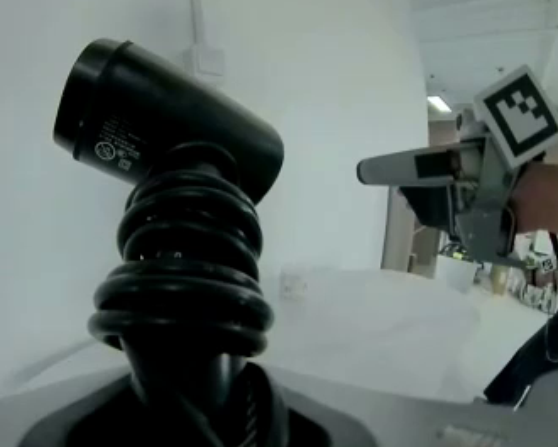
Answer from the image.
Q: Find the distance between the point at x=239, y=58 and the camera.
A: around 611 mm
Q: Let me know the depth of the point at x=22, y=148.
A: around 283 mm
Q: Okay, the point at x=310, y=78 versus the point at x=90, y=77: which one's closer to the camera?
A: the point at x=90, y=77
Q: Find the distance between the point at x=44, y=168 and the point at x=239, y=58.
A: around 549 mm
